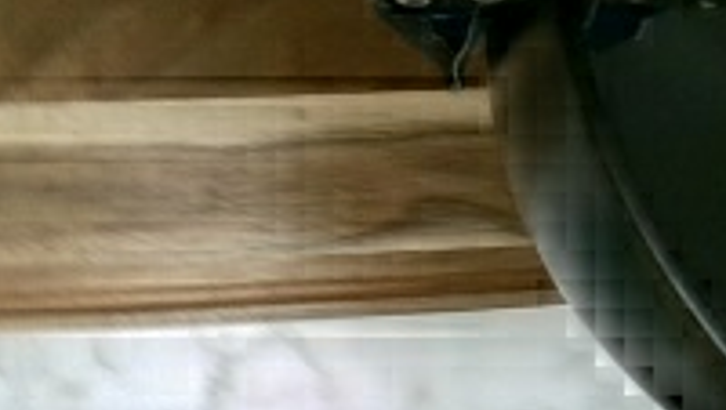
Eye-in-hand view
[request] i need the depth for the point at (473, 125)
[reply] 46.1 centimetres
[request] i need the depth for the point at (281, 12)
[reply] 44.5 centimetres
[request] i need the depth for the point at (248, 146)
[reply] 44.5 centimetres
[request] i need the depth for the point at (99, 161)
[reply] 43.4 centimetres
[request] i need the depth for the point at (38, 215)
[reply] 43.0 centimetres
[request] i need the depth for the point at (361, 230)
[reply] 45.4 centimetres
